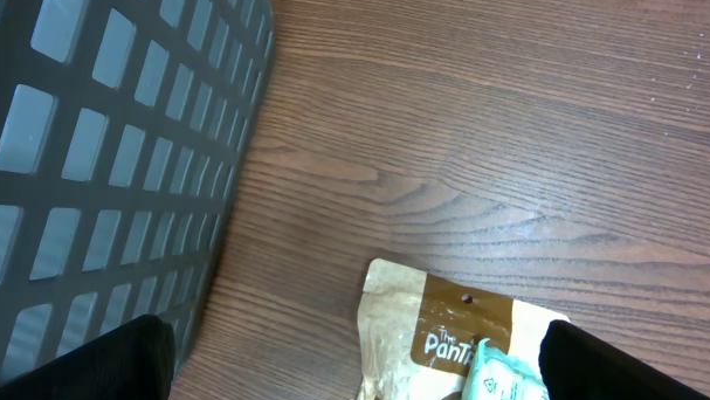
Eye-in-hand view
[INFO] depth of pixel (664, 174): 11in
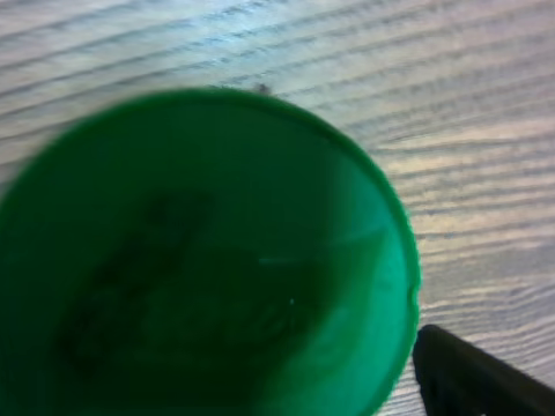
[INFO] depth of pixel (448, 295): 7in
